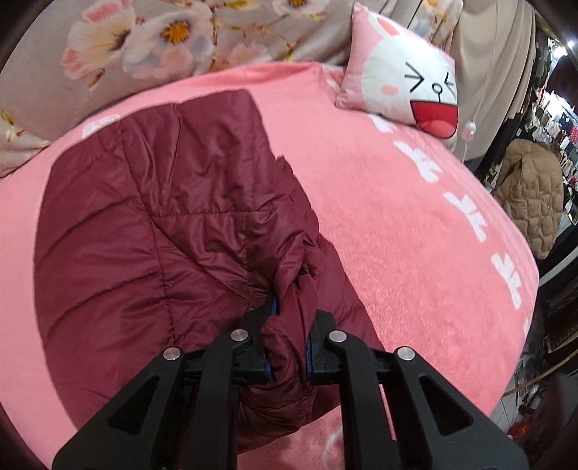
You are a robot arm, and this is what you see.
Prompt: At which pixel can you see a maroon quilted jacket, and how far away, in millimeters?
Response: (151,224), 162 mm

Prompt: Need depth of the rabbit-face cushion from the camera. Answer in millimeters. No need to be exact.
Response: 359

